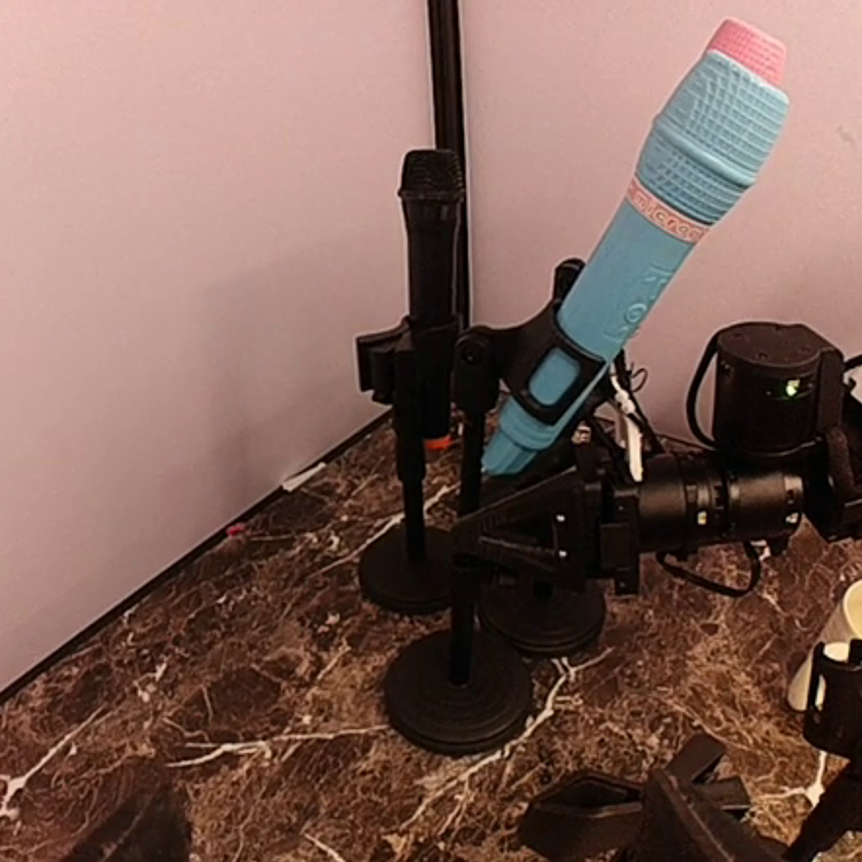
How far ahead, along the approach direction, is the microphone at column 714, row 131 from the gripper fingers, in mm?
165 millimeters ahead.
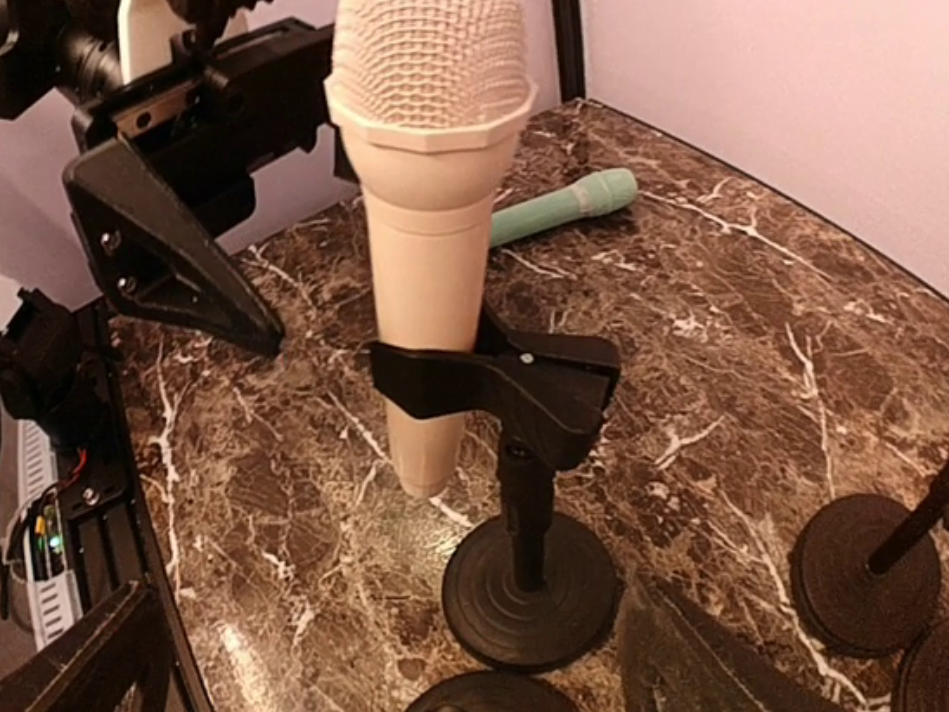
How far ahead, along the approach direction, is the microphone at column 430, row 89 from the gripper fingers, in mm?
66 millimeters ahead.
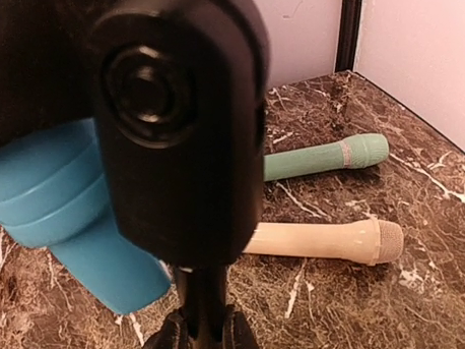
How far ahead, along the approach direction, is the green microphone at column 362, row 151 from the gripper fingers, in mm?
308 millimeters ahead.
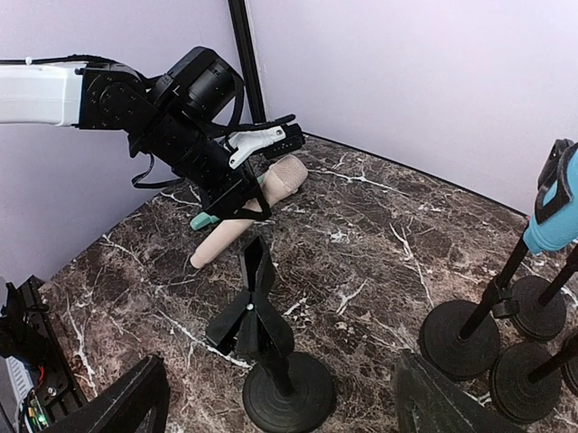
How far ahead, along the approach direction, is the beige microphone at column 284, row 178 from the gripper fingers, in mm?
320 millimeters ahead.
